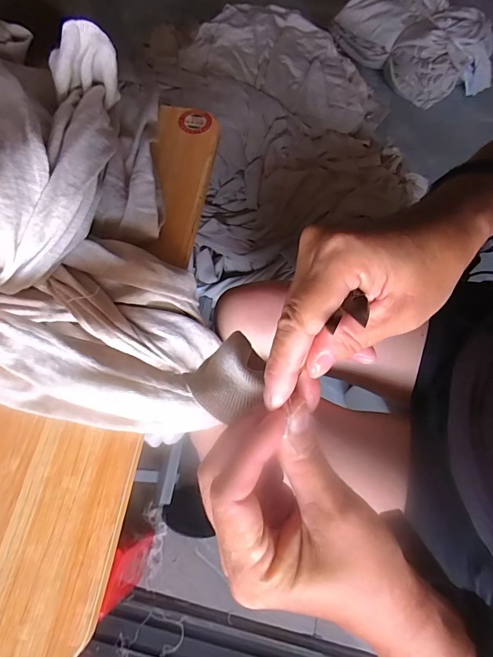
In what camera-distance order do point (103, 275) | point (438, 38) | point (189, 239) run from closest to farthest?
point (103, 275) < point (189, 239) < point (438, 38)

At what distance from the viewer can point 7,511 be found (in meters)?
0.34

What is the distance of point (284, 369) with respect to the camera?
6.97 inches

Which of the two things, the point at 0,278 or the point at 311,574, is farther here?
the point at 0,278

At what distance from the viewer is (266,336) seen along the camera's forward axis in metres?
0.42

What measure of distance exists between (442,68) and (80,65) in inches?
38.95

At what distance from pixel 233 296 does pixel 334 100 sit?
0.62m

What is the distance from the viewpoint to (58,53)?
35.3 cm

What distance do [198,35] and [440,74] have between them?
25.77 inches

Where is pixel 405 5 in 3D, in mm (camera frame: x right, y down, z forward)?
(440, -899, 934)

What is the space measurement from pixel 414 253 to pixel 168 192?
32.0 cm

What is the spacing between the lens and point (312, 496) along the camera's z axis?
187 millimetres

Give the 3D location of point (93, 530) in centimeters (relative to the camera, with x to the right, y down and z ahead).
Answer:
(-11.7, 15.3, 32.8)

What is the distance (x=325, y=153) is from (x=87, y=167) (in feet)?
1.93

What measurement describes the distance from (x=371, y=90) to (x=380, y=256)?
1.19 m

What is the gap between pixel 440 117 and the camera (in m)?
1.04

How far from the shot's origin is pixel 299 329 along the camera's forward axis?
0.17 m

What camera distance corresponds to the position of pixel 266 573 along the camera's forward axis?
0.574 ft

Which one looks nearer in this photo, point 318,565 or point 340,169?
point 318,565

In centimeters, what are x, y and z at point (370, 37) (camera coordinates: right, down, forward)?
(35.3, -83.1, 97.5)

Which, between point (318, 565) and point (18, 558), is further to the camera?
point (18, 558)

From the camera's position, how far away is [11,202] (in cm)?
28.0

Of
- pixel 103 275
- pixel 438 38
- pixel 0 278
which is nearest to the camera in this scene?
pixel 0 278
